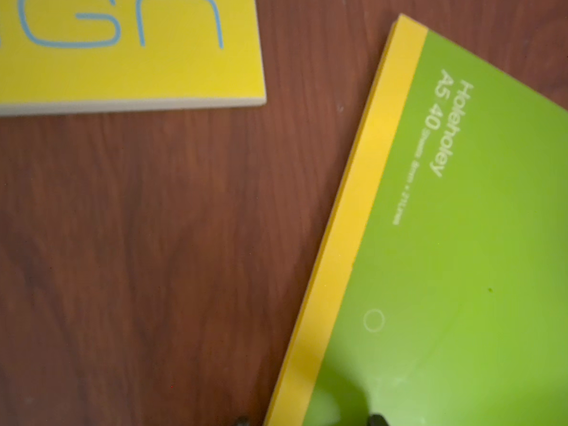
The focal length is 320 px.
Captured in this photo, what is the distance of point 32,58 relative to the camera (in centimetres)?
8.7

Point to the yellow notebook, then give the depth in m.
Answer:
(61, 25), 0.088 m

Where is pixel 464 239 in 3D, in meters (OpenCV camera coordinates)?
(0.060, 0.009, 0.100)

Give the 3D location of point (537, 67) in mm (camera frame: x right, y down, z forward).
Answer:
(90, -48, 109)

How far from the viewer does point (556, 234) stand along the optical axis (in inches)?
4.13

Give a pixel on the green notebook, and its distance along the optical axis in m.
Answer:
(508, 273), 0.102 m

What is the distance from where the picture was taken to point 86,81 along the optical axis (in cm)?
8.8

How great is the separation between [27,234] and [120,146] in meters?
0.031

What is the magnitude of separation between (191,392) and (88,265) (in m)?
0.044

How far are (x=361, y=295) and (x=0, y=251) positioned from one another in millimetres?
97

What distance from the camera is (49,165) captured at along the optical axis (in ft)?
0.295

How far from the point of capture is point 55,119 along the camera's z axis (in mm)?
90

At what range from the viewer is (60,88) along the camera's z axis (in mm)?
87

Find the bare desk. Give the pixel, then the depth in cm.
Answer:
(61, 297), 9.0 cm

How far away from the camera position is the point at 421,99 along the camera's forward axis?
0.098m

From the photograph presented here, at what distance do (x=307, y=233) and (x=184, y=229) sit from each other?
0.116 feet

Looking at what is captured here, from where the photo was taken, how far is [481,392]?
0.330 feet
